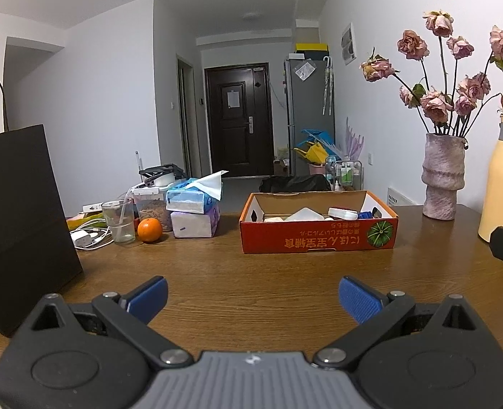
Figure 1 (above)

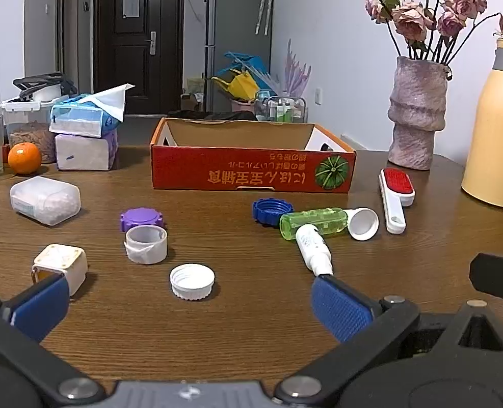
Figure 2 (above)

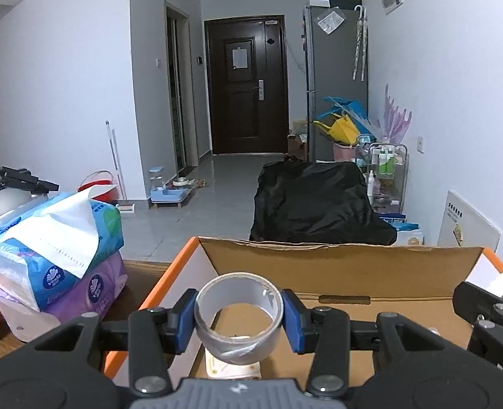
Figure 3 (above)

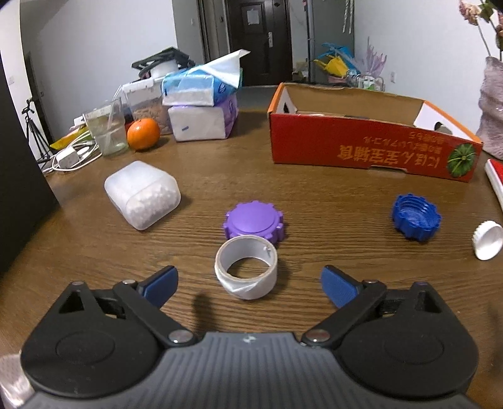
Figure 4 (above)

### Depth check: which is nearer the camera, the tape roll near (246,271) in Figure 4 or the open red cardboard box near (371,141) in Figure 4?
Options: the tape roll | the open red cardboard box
the tape roll

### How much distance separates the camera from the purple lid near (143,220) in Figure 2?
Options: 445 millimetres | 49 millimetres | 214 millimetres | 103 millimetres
445 millimetres

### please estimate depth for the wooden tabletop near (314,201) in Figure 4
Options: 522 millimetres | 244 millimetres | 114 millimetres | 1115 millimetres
244 millimetres

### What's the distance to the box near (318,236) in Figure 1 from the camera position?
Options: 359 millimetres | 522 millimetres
522 millimetres

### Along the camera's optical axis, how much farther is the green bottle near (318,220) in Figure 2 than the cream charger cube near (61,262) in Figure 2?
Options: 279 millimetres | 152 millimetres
152 millimetres

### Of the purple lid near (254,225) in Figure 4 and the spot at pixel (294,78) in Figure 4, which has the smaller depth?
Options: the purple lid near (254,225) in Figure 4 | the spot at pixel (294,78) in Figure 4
the purple lid near (254,225) in Figure 4

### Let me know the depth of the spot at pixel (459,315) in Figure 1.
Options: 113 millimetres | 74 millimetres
74 millimetres

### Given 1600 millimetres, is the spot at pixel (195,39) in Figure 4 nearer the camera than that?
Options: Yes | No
No

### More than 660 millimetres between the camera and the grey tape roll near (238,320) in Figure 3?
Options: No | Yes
No

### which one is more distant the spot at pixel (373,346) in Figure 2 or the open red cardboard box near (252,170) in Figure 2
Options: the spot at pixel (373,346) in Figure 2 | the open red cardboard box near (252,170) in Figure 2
the open red cardboard box near (252,170) in Figure 2

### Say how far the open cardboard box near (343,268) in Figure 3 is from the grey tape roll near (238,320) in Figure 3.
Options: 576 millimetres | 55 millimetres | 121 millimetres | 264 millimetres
121 millimetres

